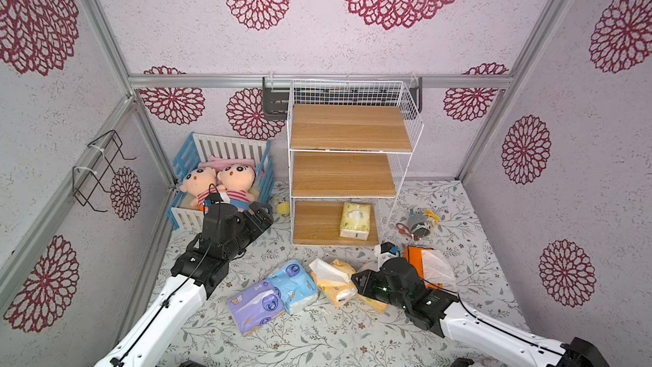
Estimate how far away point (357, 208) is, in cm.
106.6
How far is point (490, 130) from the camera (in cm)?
107.5
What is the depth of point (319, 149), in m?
0.740
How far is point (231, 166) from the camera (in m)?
1.036
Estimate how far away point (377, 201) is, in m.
1.165
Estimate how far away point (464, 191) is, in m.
1.201
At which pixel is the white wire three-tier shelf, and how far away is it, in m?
(350, 143), 0.740 m
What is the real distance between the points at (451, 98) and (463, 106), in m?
0.060
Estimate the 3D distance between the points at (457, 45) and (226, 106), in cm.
73.9
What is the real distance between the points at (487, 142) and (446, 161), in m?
0.164
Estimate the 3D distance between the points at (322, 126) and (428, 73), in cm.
43.3
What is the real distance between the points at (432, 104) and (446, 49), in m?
0.182
